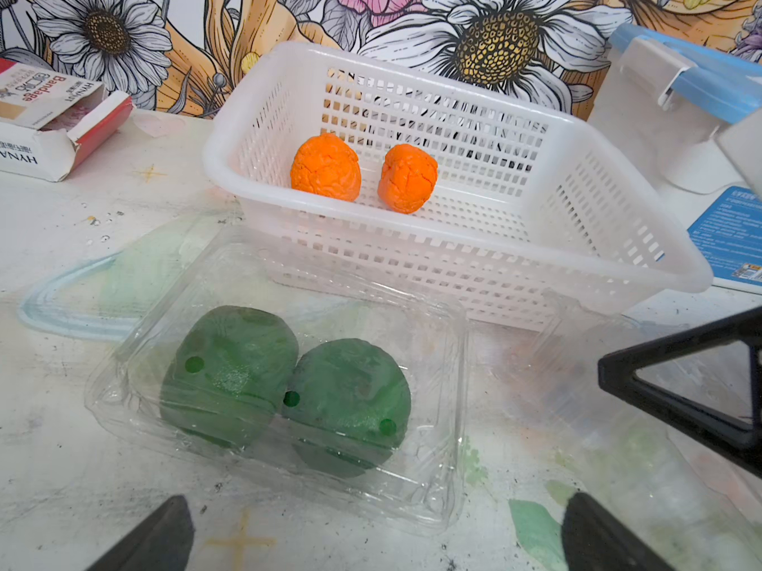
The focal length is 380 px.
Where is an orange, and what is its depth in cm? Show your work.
Location: (324, 172)
Opposite edges: (294, 157), (360, 171)
Size in pixels = sqrt((360 - 294)^2 + (171 - 157)^2) = 67 px
True size: about 6.0 cm
Distance = focal length * true size / size in pixels = 380 * 6.0 / 67 = 34.0 cm
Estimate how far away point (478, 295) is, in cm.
28.5
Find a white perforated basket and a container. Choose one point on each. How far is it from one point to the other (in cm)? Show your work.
White perforated basket: at (542, 212), depth: about 43.9 cm
Container: at (400, 482), depth: about 22.4 cm
Difference in the image plane: about 26.4 cm
Depth difference = 43.9 - 22.4 = 21.5 cm
Straight-line distance = sqrt(difference in the image plane^2 + depth difference^2) = sqrt(26.4^2 + 21.5^2) = 34.0 cm
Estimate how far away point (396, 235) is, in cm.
23.2
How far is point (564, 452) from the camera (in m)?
0.260
